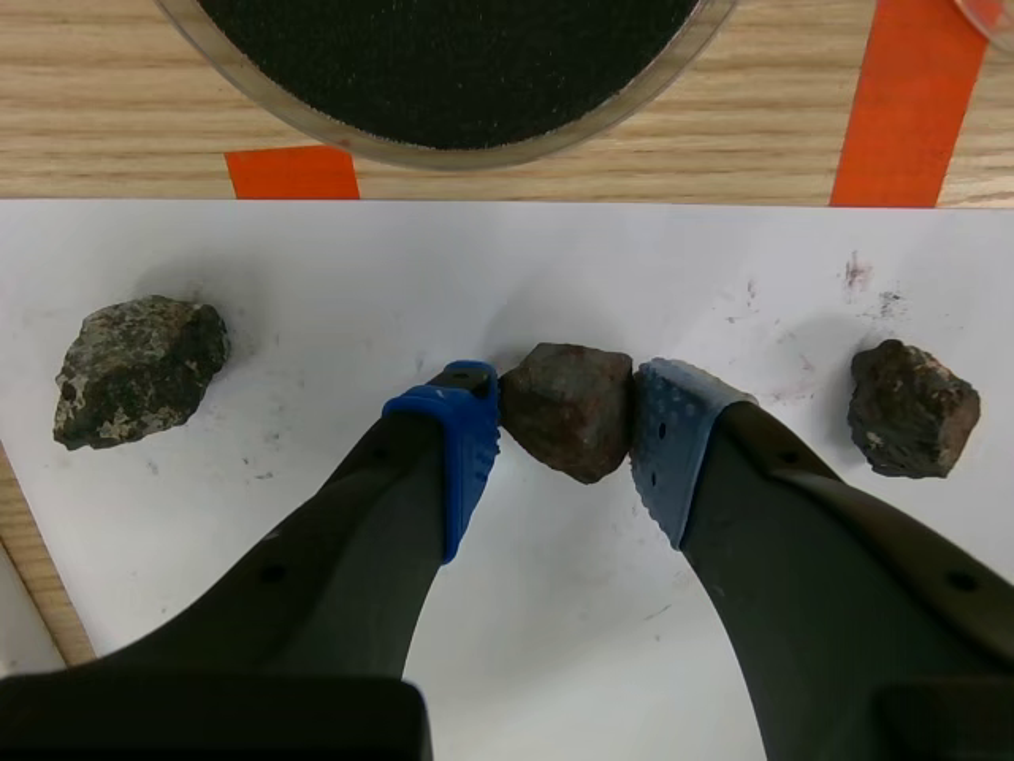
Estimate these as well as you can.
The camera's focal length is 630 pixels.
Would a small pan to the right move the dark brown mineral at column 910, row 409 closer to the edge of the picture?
no
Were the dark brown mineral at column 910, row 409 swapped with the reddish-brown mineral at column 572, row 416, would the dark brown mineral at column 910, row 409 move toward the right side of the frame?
no
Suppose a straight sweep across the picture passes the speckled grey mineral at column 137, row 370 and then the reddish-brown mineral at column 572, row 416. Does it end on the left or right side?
right
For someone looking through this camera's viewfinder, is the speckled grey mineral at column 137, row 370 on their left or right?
left
